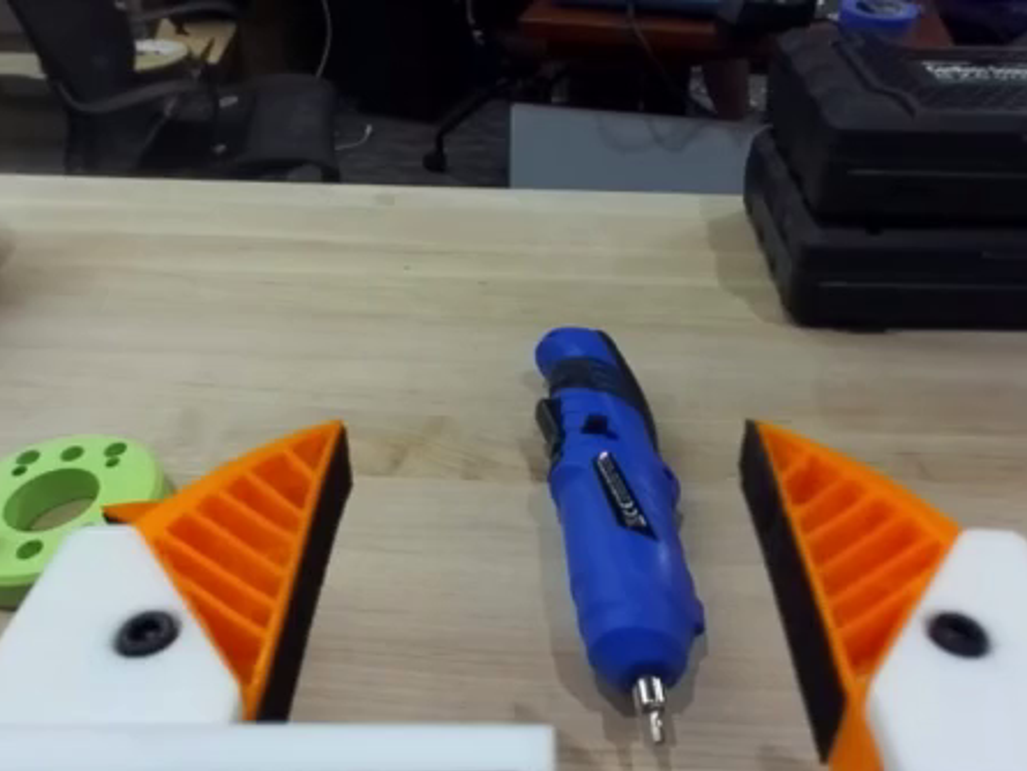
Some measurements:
<question>I'd like to know the width of the blue screwdriver. Reply in plain English.</question>
<answer>A grasp on the blue screwdriver requires a jaw opening of about 0.047 metres.</answer>
<question>Could you estimate how far the lime-green disc is from the camera? Reply in plain English.</question>
<answer>Relative to the camera, the lime-green disc sits at a depth of 0.378 metres.</answer>
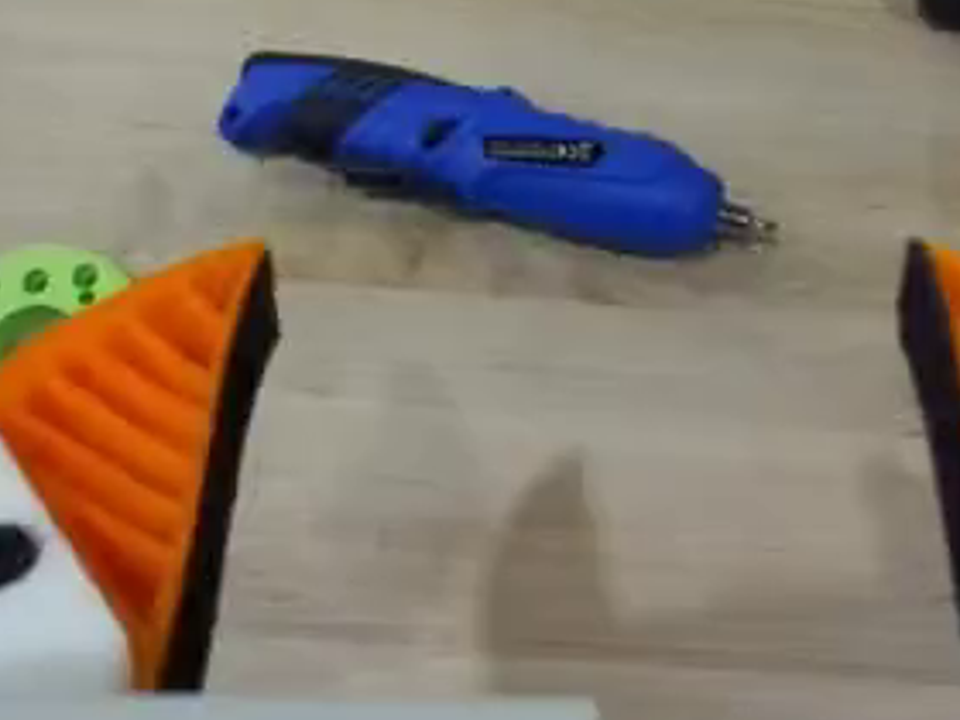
<question>Could you estimate how far the blue screwdriver is from the camera? Reply in plain English.</question>
<answer>Relative to the camera, the blue screwdriver sits at a depth of 0.487 metres.</answer>
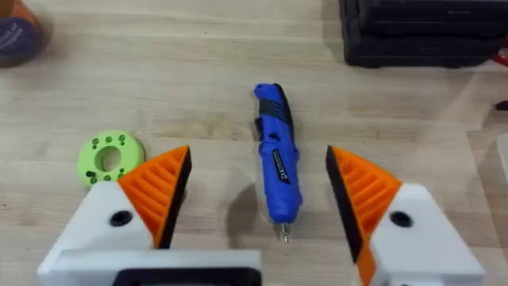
<question>Could you estimate how far the lime-green disc is from the camera? Reply in plain English.</question>
<answer>Relative to the camera, the lime-green disc sits at a depth of 0.432 metres.</answer>
